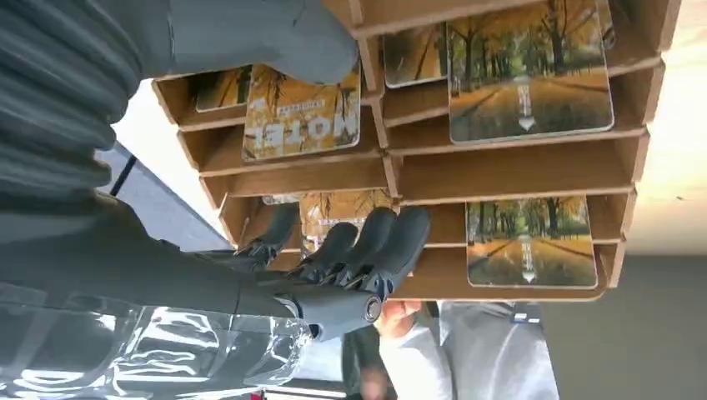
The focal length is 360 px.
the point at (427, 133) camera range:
15.9 centimeters
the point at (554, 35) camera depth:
13.3 centimeters
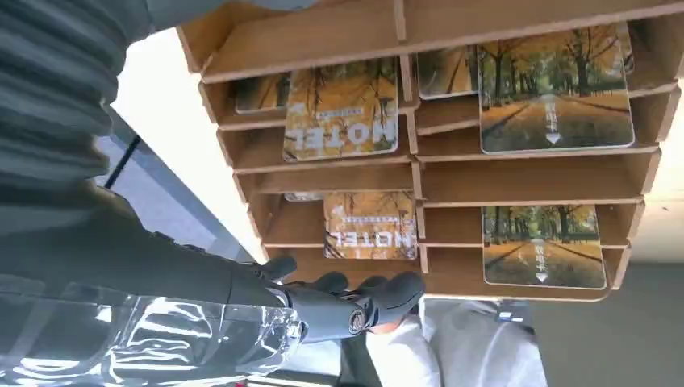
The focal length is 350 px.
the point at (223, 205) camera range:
41.6 centimeters
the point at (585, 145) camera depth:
13.4 centimeters
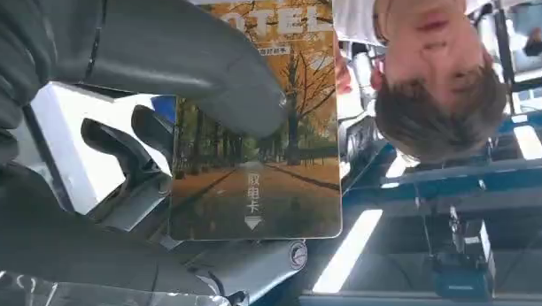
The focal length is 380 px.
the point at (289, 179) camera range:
11.6 centimeters
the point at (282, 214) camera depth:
11.4 centimeters
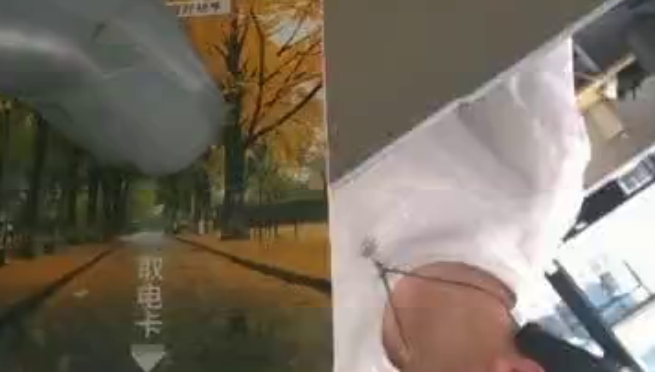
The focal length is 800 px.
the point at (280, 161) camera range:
11.9 centimeters
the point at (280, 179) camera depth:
11.9 centimeters
